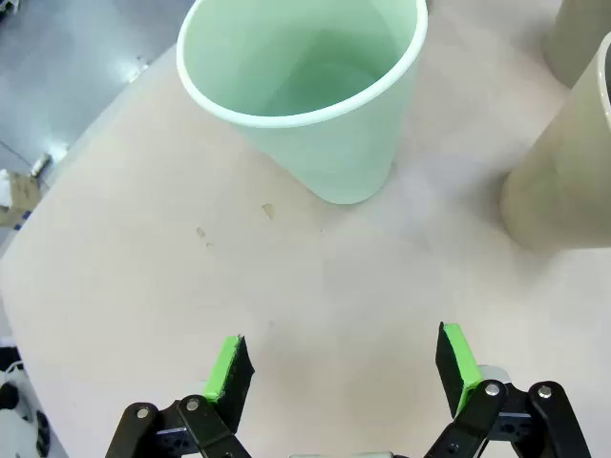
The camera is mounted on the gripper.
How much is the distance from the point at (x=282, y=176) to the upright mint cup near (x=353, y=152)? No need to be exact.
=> 141 mm
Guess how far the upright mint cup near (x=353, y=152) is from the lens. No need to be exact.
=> 127 mm
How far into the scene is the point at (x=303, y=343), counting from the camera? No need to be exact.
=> 242 mm
